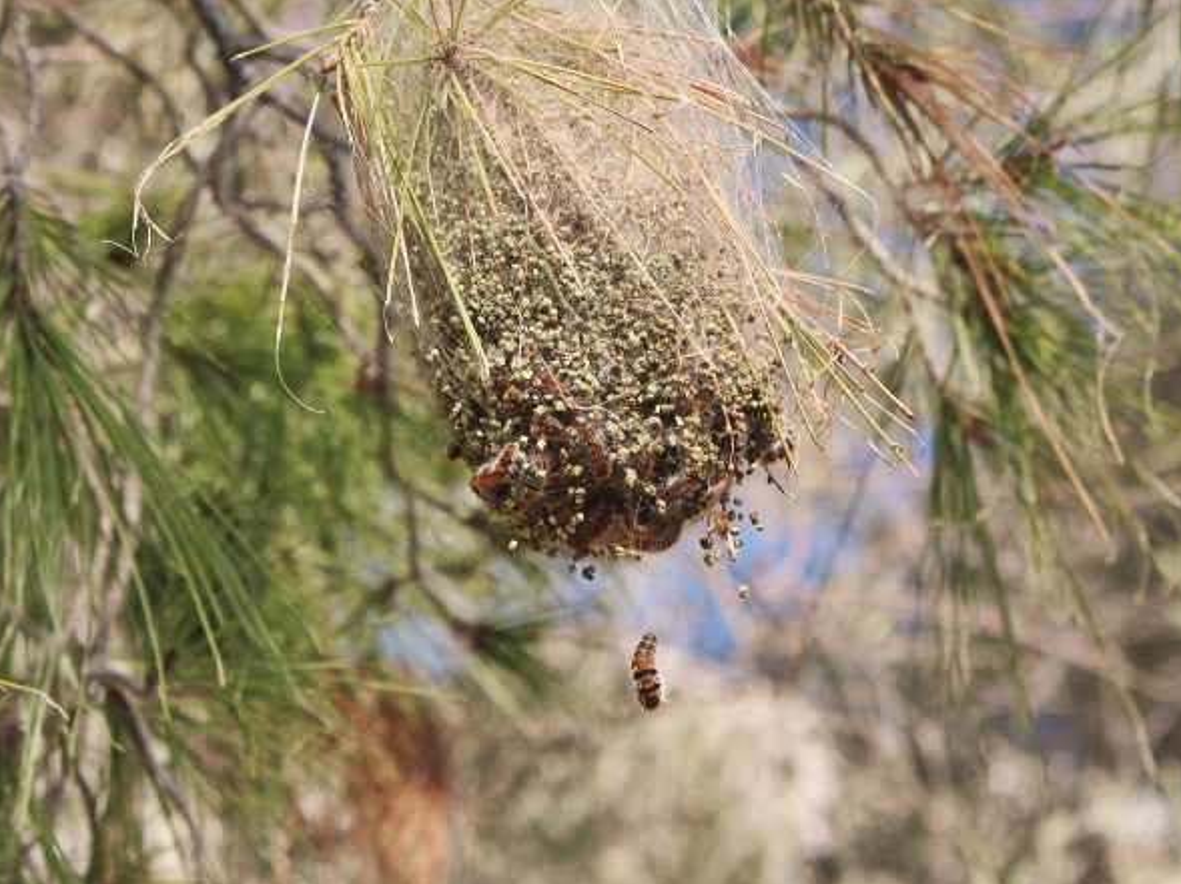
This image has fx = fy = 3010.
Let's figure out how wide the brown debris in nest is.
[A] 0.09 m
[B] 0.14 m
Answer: [A]
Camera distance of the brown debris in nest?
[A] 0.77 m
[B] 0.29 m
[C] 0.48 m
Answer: [A]
